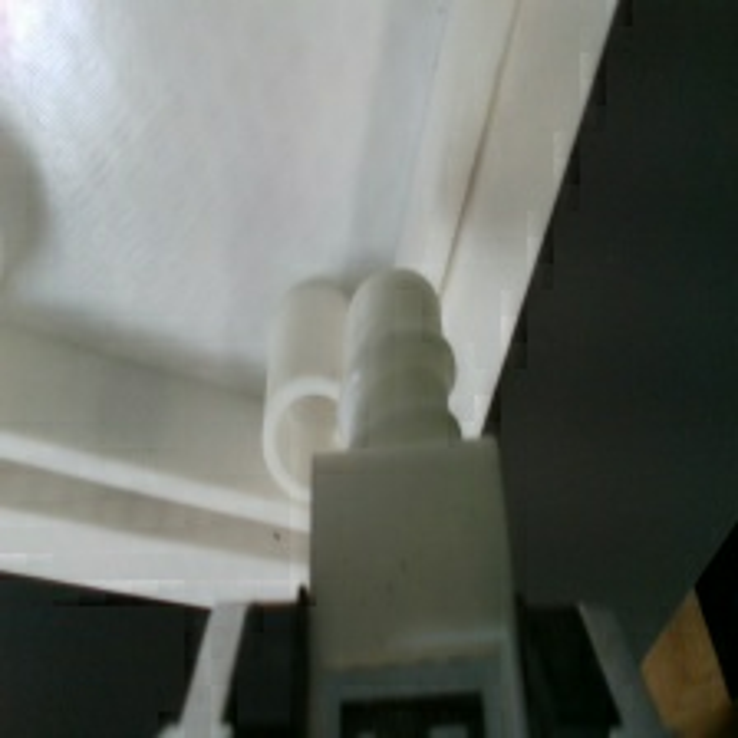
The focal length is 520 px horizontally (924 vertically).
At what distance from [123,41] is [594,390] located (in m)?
0.171

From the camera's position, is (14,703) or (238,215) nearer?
(238,215)

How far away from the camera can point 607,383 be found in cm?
20.0

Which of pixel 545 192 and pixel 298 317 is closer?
pixel 545 192

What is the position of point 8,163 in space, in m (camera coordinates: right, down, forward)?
(-0.101, -0.031, 0.143)

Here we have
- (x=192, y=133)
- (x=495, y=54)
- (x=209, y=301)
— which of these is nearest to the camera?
(x=495, y=54)

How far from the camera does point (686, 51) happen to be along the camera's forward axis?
0.489ft

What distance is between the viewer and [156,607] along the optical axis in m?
0.234

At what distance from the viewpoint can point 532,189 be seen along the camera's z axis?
0.130m

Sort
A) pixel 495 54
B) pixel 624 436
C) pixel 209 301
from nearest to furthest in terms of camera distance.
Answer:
pixel 495 54 → pixel 209 301 → pixel 624 436

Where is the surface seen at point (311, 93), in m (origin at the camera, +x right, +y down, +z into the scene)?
(-0.018, -0.042, 0.145)

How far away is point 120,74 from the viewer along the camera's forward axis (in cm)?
13.5

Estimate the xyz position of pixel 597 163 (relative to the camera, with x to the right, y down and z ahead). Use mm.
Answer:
(69, -35, 161)

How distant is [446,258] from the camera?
5.57 inches

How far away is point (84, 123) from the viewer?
14.0cm

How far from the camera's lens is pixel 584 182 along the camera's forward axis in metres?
0.163

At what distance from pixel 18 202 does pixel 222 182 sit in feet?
0.188

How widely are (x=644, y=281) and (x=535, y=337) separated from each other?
0.124 ft

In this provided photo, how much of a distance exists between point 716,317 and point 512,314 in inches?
3.85

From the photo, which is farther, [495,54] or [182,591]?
[182,591]

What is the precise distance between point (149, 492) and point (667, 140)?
0.580 ft

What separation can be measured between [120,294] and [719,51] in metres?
0.186

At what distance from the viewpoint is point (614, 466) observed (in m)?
0.220
